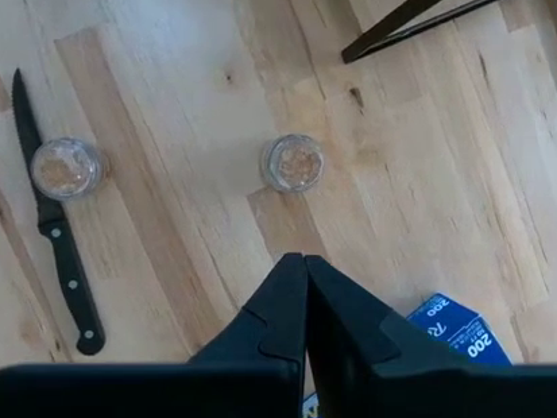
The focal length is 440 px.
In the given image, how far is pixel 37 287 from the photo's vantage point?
319 mm

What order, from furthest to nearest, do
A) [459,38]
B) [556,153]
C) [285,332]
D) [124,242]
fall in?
[556,153], [459,38], [124,242], [285,332]

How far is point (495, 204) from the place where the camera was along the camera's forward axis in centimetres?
38.4

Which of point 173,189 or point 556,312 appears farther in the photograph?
point 556,312

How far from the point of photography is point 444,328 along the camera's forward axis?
0.335 m

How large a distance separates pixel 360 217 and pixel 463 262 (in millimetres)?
102

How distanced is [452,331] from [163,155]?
0.825 ft

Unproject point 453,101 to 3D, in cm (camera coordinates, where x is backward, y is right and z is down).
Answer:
(-36.9, 14.7, -9.0)

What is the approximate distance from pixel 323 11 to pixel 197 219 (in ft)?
0.627

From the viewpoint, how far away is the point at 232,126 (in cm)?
33.6

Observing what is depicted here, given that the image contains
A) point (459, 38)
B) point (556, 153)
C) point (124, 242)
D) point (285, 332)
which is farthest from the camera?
point (556, 153)

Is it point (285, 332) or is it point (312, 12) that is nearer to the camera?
point (285, 332)

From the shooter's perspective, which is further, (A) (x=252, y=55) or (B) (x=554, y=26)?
(B) (x=554, y=26)

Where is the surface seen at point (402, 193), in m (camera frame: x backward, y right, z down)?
(-0.367, 0.103, -0.013)

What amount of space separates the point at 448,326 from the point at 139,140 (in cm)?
27.1

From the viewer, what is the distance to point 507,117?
1.246 ft

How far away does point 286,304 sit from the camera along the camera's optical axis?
77 millimetres

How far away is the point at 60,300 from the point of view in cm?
32.2

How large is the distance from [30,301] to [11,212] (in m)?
0.068

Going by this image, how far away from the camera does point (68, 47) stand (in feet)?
1.013

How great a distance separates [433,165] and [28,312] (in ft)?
1.115

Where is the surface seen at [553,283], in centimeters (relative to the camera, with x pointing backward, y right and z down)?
(-40.2, 24.7, 6.7)

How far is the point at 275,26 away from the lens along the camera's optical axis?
13.21 inches
